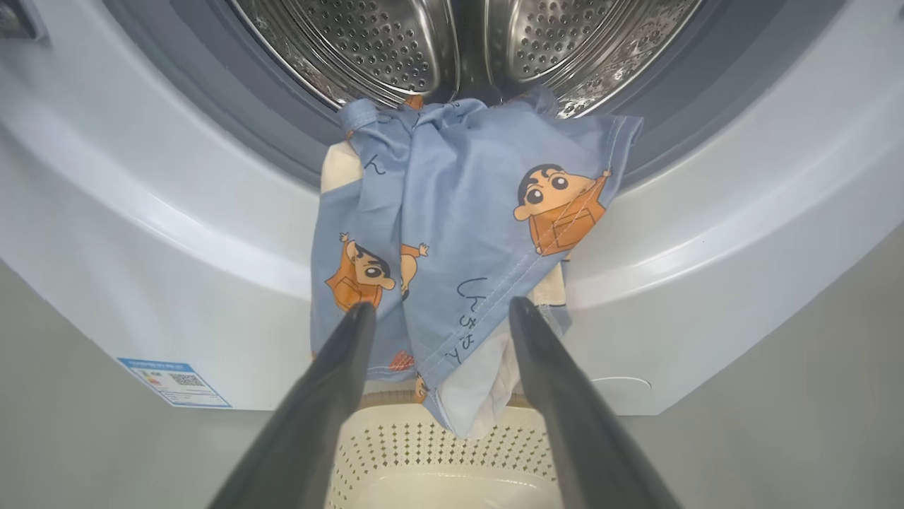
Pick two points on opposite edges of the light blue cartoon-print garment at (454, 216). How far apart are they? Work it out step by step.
Physical size ~ 19.8 cm
Opposite edges: (393, 380), (495, 106)
Apparent size = sqrt((495 - 393)**2 + (380 - 106)**2) = 292 px
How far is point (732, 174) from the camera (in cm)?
20.1
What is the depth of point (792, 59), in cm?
15.7
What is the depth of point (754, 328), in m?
0.291
